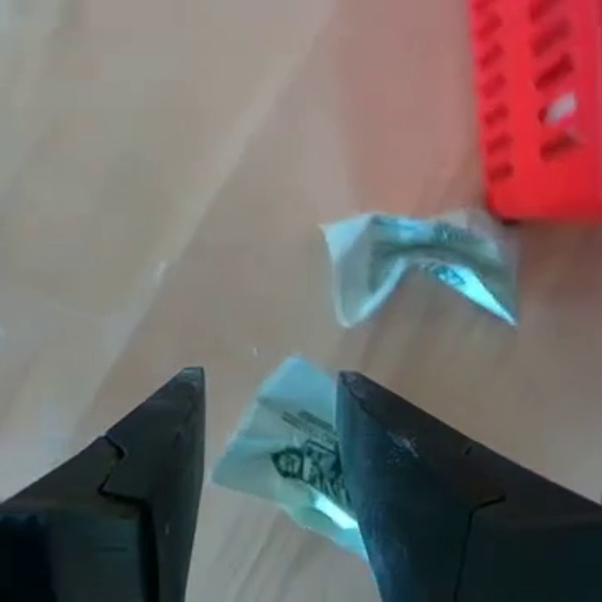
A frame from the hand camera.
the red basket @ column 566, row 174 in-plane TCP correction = 5 cm right, then 4 cm up
